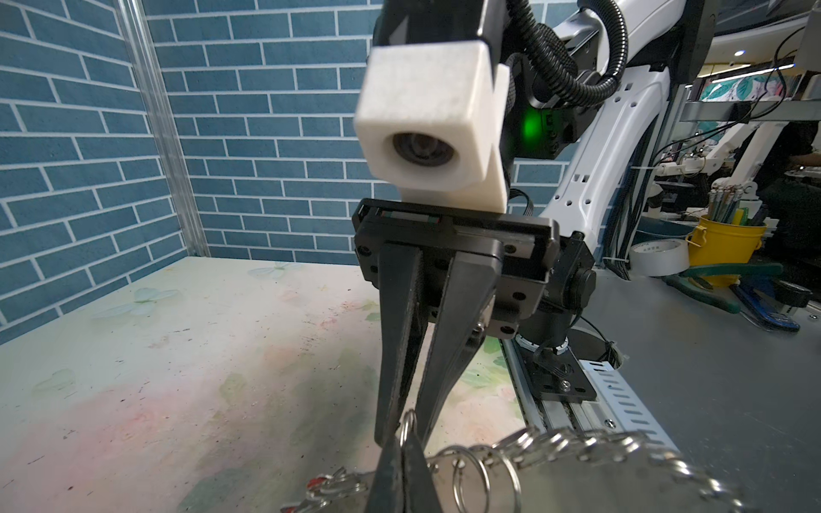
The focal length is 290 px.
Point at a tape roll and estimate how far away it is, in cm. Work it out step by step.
Position in the image: (657, 257)
Endpoints: (657, 240), (661, 275)
Apparent span = √((661 - 657)² + (275 - 240)²) = 35 px
True span ≈ 7.8 cm
Depth = focal length × true span / apparent span = 290 × 7.8 / 35 = 64.6 cm
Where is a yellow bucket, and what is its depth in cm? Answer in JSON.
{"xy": [722, 243], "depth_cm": 55.9}
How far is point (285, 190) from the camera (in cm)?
68.2
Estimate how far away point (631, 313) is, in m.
0.50
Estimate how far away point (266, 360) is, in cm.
38.6
